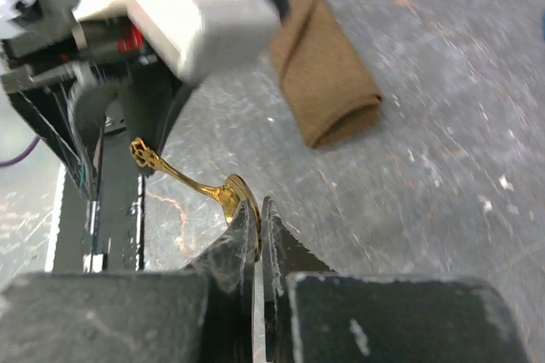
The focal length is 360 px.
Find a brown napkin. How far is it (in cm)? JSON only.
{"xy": [331, 93], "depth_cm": 34.7}
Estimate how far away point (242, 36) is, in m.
0.122
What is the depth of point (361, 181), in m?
0.333
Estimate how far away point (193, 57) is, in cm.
11.9
